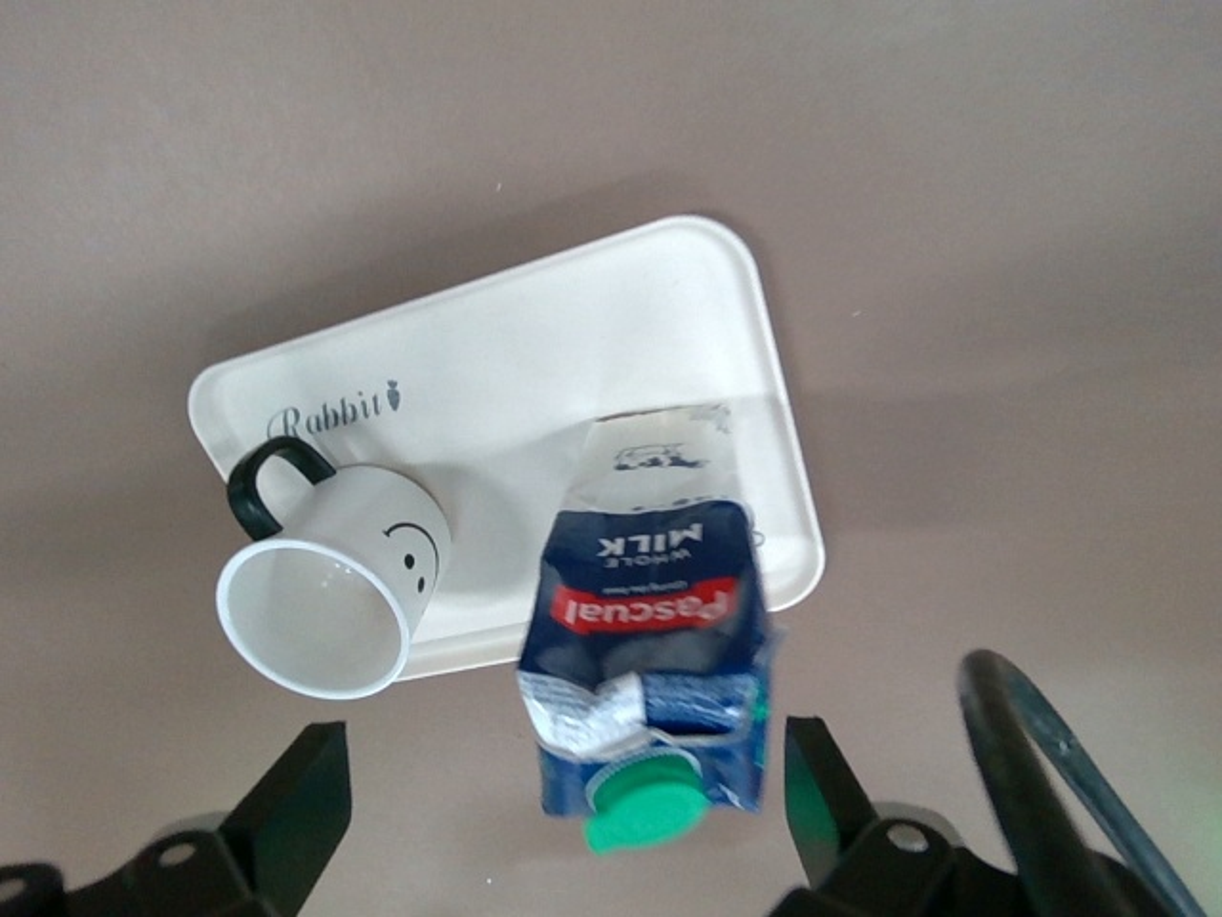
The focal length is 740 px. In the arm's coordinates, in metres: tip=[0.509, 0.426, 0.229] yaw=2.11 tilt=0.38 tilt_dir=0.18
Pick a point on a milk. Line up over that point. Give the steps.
Milk: pixel (650, 619)
Spot straight below the gripper: (652, 376)
Gap right in the picture ≈ 0.014 m
Gap up in the picture ≈ -0.010 m
Picture right, in the arm's axes = (cos(yaw), sin(yaw)) = (cos(2.11), sin(2.11)) = (-0.513, 0.858)
Picture up, in the arm's axes = (-sin(yaw), cos(yaw)) = (-0.858, -0.513)
Move = gap right × picture right + gap up × picture up = 0.014 × (-0.513, 0.858) + (-0.010) × (-0.858, -0.513) = (0.001, 0.017) m
Goal = tip + move = (0.509, 0.426) + (0.001, 0.017) = (0.510, 0.443) m
Length of the move = √(0.001² + 0.017²) = 0.017 m
Already lined up (within 0.02 m)? 0.017 < 0.02, so yes
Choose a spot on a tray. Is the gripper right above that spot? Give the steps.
Tray: pixel (537, 365)
Spot straight below the gripper: (652, 376)
Gap right in the picture ≈ -0.057 m
Gap up in the picture ≈ 0.004 m
Picture right, in the arm's axes = (cos(yaw), sin(yaw)) = (cos(2.11), sin(2.11)) = (-0.513, 0.858)
Picture up, in the arm's axes = (-sin(yaw), cos(yaw)) = (-0.858, -0.513)
Move = gap right × picture right + gap up × picture up = -0.057 × (-0.513, 0.858) + 0.004 × (-0.858, -0.513) = (0.026, -0.051) m
Goal = tip + move = (0.509, 0.426) + (0.026, -0.051) = (0.535, 0.375) m
Length of the move = √(0.026² + (-0.051)²) = 0.057 m
Lined up (within 0.02 m)? 0.057 ≥ 0.02, so no
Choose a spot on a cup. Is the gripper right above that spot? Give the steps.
Cup: pixel (335, 583)
Spot straight below the gripper: (652, 376)
Gap right in the picture ≈ -0.169 m
Gap up in the picture ≈ -0.113 m
Picture right, in the arm's axes = (cos(yaw), sin(yaw)) = (cos(2.11), sin(2.11)) = (-0.513, 0.858)
Picture up, in the arm's axes = (-sin(yaw), cos(yaw)) = (-0.858, -0.513)
Move = gap right × picture right + gap up × picture up = -0.169 × (-0.513, 0.858) + (-0.113) × (-0.858, -0.513) = (0.184, -0.087) m
Goal = tip + move = (0.509, 0.426) + (0.184, -0.087) = (0.693, 0.339) m
Length of the move = √(0.184² + (-0.087)²) = 0.204 m
Lined up (within 0.02 m)? 0.204 ≥ 0.02, so no
